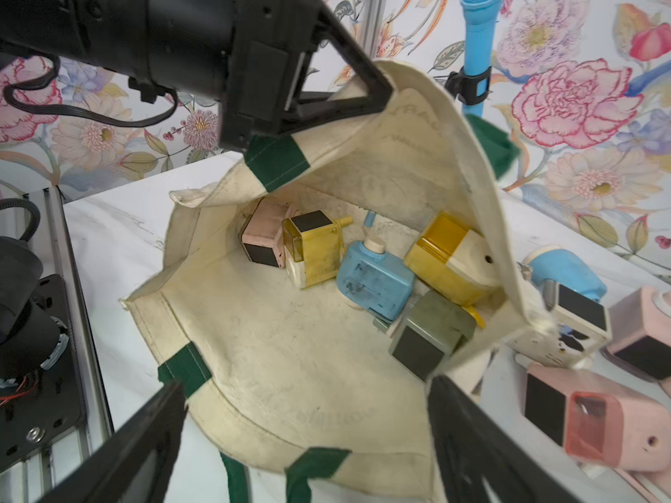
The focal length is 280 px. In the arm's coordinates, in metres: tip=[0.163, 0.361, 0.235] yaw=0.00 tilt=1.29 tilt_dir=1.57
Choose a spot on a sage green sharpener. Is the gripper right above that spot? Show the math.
Sage green sharpener: pixel (436, 327)
Spot straight below the gripper: (295, 500)
Gap right in the picture ~ 0.137 m
Gap up in the picture ~ 0.119 m
Picture right, in the arm's axes = (cos(yaw), sin(yaw)) = (cos(0.00), sin(0.00)) = (1.000, 0.000)
Picture up, in the arm's axes = (-sin(yaw), cos(yaw)) = (0.000, 1.000)
Move = gap right * picture right + gap up * picture up = 0.137 * (1.000, 0.000) + 0.119 * (0.000, 1.000) = (0.137, 0.119) m
Target = tip + move = (0.163, 0.361) + (0.137, 0.119) = (0.300, 0.480) m
Distance to move = sqrt(0.137**2 + 0.119**2) = 0.181 m
Lined up (within 0.02 m)? 0.181 >= 0.02, so no
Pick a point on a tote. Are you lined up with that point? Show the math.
Tote: pixel (305, 402)
Spot straight below the gripper: (295, 500)
Gap right in the picture ~ 0.007 m
Gap up in the picture ~ 0.070 m
Picture right, in the arm's axes = (cos(yaw), sin(yaw)) = (cos(0.00), sin(0.00)) = (1.000, 0.000)
Picture up, in the arm's axes = (-sin(yaw), cos(yaw)) = (0.000, 1.000)
Move = gap right * picture right + gap up * picture up = 0.007 * (1.000, 0.000) + 0.070 * (0.000, 1.000) = (0.007, 0.070) m
Target = tip + move = (0.163, 0.361) + (0.007, 0.070) = (0.170, 0.431) m
Distance to move = sqrt(0.007**2 + 0.070**2) = 0.070 m
Lined up (within 0.02 m)? 0.070 >= 0.02, so no
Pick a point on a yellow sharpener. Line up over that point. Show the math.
Yellow sharpener: pixel (313, 233)
Spot straight below the gripper: (295, 500)
Gap right in the picture ~ 0.013 m
Gap up in the picture ~ 0.217 m
Picture right, in the arm's axes = (cos(yaw), sin(yaw)) = (cos(0.00), sin(0.00)) = (1.000, 0.000)
Picture up, in the arm's axes = (-sin(yaw), cos(yaw)) = (0.000, 1.000)
Move = gap right * picture right + gap up * picture up = 0.013 * (1.000, 0.000) + 0.217 * (0.000, 1.000) = (0.013, 0.217) m
Target = tip + move = (0.163, 0.361) + (0.013, 0.217) = (0.176, 0.578) m
Distance to move = sqrt(0.013**2 + 0.217**2) = 0.217 m
Lined up before the move (within 0.02 m)? 0.217 >= 0.02, so no
